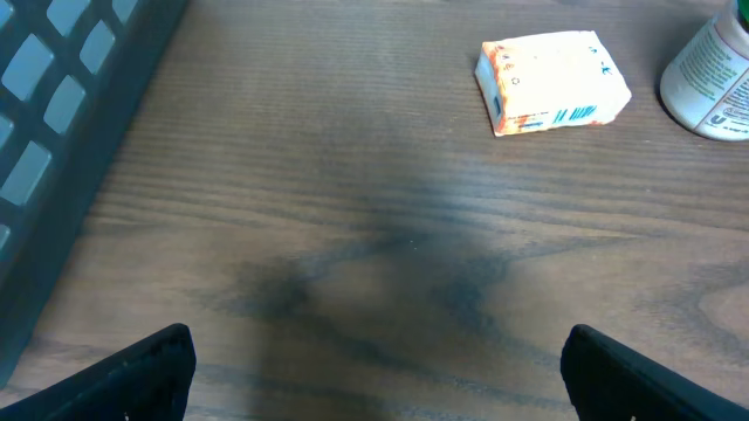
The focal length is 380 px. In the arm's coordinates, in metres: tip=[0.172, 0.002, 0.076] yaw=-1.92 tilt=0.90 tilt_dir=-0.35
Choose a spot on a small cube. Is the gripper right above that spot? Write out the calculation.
Small cube: at (552, 83)
Spot straight below the gripper: (373, 365)
Gap right in the image: about 0.098 m
Gap up in the image: about 0.143 m
Image right, in the arm's axes = (cos(yaw), sin(yaw)) = (cos(-1.92), sin(-1.92)) = (-0.342, -0.940)
Image up, in the arm's axes = (-sin(yaw), cos(yaw)) = (0.940, -0.342)
Move = gap right * image right + gap up * image up = 0.098 * (-0.342, -0.940) + 0.143 * (0.940, -0.342) = (0.101, -0.141) m
Goal = tip + move = (0.172, 0.002) + (0.101, -0.141) = (0.273, -0.139) m
Distance to move = sqrt(0.101^2 + (-0.141)^2) = 0.173 m
Lined up (within 0.02 m)? 0.173 >= 0.02, so no
